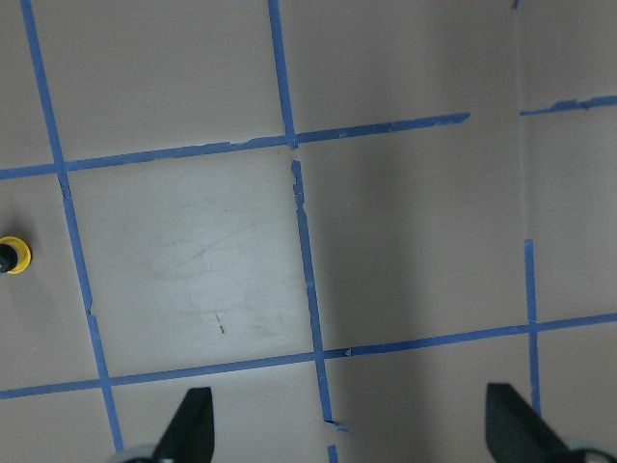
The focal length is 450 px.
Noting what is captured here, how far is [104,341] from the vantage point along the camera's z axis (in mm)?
460

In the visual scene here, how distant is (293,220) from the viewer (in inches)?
17.36

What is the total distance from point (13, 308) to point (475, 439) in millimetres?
514

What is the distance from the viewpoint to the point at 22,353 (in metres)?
0.46

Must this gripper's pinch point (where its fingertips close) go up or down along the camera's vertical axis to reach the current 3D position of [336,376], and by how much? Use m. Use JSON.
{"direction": "down", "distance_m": 0.096}

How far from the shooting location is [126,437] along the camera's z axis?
48.6cm

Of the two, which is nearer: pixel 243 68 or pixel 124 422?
pixel 243 68

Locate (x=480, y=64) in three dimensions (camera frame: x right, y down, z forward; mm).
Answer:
(158, -157, 416)

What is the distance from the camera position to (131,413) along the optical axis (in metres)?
0.48

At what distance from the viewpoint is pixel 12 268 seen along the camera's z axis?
1.385 feet

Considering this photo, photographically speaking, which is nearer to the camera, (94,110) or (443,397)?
(94,110)

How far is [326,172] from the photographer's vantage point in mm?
432

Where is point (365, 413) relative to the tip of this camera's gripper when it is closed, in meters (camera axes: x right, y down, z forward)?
(0.048, 0.141, 0.332)

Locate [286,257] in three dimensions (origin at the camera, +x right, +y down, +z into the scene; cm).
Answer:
(-2.4, 2.4, 44.9)

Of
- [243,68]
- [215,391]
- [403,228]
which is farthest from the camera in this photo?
[215,391]

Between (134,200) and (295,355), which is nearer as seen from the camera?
(134,200)

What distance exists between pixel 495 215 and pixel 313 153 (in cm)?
19.2

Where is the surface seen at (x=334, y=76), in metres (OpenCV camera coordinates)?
(0.021, -0.145, 0.413)

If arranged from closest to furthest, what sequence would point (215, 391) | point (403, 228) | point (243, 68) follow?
point (243, 68) < point (403, 228) < point (215, 391)

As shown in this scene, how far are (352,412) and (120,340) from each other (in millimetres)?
258

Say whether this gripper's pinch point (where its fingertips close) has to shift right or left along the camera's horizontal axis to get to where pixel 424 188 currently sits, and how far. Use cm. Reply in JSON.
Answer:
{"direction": "right", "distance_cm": 9.9}

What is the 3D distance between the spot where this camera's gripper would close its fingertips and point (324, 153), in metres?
0.30

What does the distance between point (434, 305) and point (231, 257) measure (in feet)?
0.71

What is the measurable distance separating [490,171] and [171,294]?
13.40 inches

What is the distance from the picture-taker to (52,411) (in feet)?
1.56

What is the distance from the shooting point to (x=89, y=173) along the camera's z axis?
0.42m

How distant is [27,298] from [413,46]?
17.59 inches
